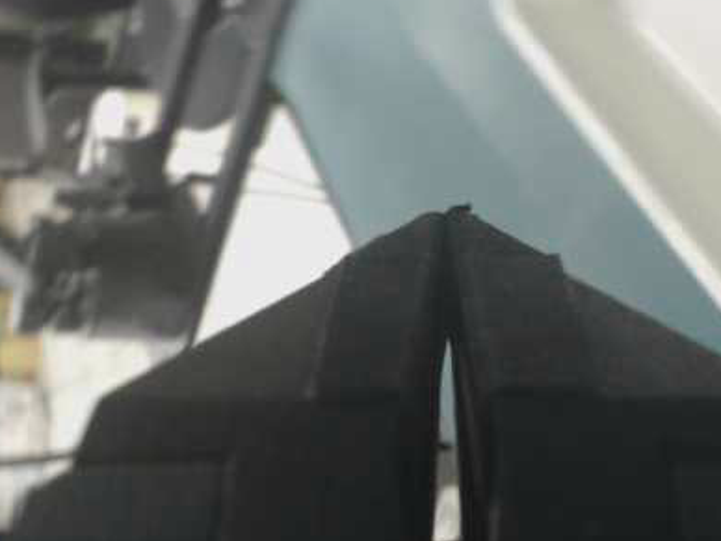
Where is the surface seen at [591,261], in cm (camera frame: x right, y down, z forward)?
(10.6, -0.4, 54.7)

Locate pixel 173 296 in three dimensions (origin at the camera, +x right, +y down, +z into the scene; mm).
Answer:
(-151, 21, 987)

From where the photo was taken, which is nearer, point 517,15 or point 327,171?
point 517,15

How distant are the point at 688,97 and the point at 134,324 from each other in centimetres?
59.9

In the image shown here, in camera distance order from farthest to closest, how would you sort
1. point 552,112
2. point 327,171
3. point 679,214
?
point 327,171 → point 552,112 → point 679,214

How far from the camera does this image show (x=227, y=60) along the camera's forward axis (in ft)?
3.304

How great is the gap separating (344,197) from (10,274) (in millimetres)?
269

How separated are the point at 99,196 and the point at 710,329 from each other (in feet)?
2.100

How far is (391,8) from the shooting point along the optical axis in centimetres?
75.2

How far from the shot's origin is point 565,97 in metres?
0.468

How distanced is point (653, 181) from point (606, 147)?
2.8 cm

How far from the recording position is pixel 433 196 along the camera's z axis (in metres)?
0.696

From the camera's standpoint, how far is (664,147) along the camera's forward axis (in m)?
0.440

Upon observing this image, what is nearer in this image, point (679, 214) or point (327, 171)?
point (679, 214)

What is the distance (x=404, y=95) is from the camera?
28.92 inches

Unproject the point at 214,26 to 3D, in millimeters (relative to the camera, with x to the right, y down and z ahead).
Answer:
(-124, -208, 1032)

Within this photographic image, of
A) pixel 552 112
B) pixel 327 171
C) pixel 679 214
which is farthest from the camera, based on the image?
pixel 327 171

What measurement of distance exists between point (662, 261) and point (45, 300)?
0.552 m

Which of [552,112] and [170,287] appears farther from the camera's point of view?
[170,287]

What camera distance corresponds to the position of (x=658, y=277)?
50.1cm

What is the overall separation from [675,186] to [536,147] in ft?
0.610

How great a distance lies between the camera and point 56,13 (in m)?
2.831

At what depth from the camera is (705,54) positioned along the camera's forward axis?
45.0cm
